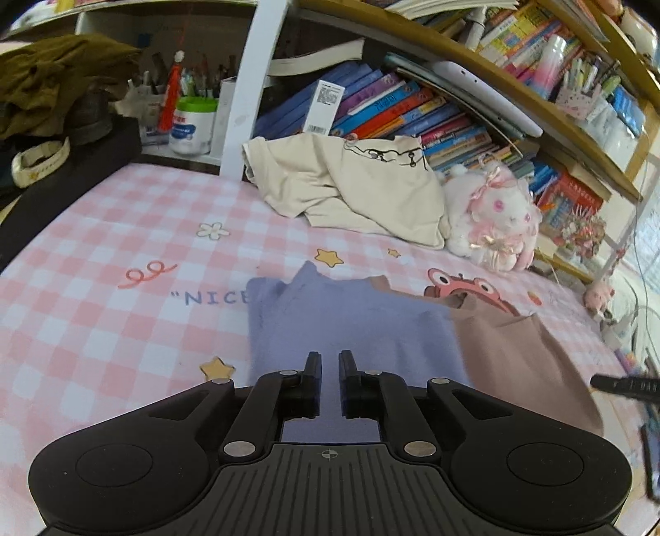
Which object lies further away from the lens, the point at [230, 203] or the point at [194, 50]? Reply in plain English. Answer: Of the two, the point at [230, 203] and the point at [194, 50], the farther is the point at [194, 50].
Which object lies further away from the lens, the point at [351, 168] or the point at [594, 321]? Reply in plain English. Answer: Of the two, the point at [351, 168] and the point at [594, 321], the farther is the point at [594, 321].
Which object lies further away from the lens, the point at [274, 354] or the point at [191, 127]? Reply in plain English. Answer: Of the two, the point at [274, 354] and the point at [191, 127], the farther is the point at [191, 127].
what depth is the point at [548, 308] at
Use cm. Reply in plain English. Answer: In camera coordinates, the point at [548, 308] has a depth of 47.9 cm.
